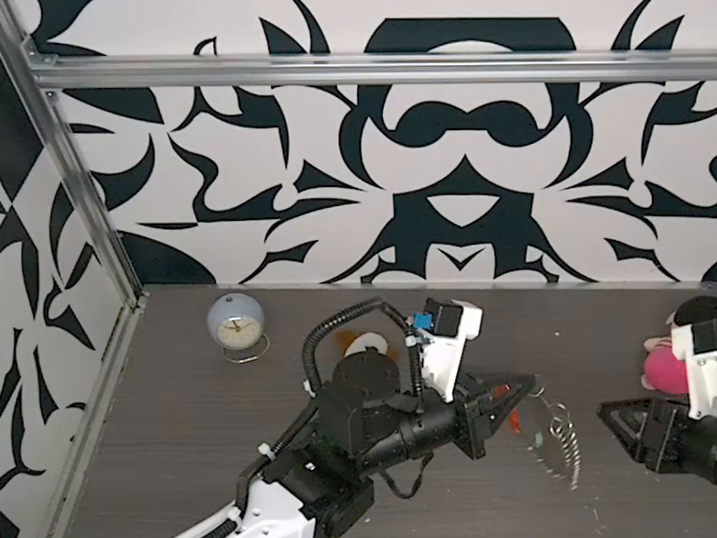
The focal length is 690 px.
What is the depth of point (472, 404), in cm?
62.9
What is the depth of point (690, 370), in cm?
65.3
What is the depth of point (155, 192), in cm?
113.6
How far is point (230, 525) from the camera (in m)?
0.52
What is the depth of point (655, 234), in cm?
121.4
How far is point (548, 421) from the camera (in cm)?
72.1
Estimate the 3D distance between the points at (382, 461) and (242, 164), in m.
0.66
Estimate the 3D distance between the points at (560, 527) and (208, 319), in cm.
62.5
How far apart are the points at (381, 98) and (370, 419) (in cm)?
61.8
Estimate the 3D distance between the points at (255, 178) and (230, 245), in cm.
14.3
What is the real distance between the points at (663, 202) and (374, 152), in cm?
48.9
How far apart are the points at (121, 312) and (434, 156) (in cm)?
65.1
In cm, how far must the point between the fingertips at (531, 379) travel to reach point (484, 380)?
7.0
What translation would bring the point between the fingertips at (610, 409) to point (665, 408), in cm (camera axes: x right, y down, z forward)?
2.4, -0.8, -10.1
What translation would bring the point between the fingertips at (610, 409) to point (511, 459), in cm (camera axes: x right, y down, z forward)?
-9.2, 6.9, 10.8
